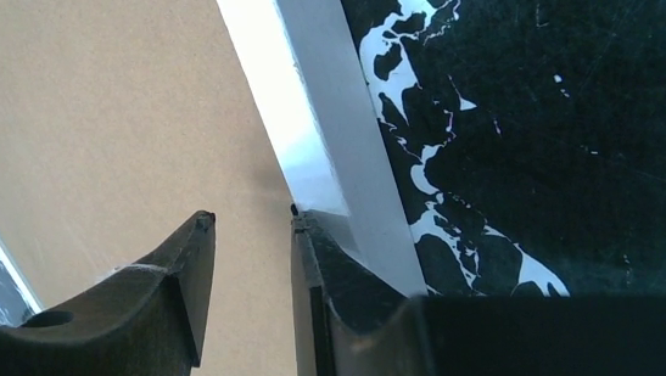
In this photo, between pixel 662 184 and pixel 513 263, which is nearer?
pixel 662 184

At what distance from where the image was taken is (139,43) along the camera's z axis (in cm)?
16.4

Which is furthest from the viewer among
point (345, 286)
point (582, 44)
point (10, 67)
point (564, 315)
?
point (10, 67)

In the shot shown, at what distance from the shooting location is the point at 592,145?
124 millimetres

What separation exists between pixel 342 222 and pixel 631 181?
0.068 meters

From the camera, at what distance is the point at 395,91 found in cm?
14.3

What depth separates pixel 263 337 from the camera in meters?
0.229

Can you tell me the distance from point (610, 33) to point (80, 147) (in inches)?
7.89

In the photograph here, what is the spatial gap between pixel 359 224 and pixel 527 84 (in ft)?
0.181

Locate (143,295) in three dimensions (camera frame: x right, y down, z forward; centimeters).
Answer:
(-3.0, 1.7, 8.1)

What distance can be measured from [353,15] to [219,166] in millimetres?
71

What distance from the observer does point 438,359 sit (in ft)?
0.109

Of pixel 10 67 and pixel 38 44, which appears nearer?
pixel 38 44

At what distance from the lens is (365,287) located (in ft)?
0.293

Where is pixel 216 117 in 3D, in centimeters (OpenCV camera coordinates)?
(-3.8, -2.3, 16.6)

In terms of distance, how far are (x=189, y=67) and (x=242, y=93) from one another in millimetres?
20

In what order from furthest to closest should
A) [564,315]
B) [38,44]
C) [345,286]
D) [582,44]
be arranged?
1. [38,44]
2. [582,44]
3. [345,286]
4. [564,315]

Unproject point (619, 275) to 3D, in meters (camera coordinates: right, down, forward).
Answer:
(0.070, 0.021, 0.139)

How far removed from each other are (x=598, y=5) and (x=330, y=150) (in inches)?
2.57

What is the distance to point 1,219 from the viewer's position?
335 mm

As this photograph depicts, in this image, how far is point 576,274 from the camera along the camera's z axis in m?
0.145

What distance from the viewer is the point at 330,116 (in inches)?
5.28
